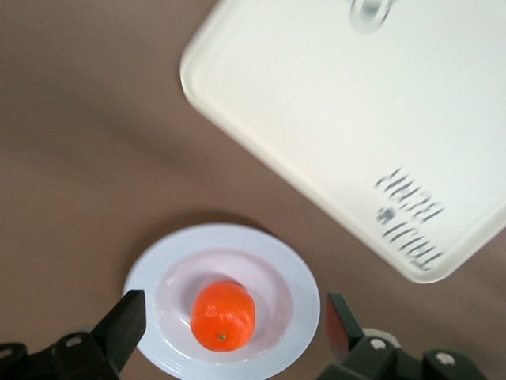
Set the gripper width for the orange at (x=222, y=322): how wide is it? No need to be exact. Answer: 7 cm wide.
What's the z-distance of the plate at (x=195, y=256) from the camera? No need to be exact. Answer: Close to 34 cm.
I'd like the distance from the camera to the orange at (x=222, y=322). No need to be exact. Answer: Roughly 32 cm.
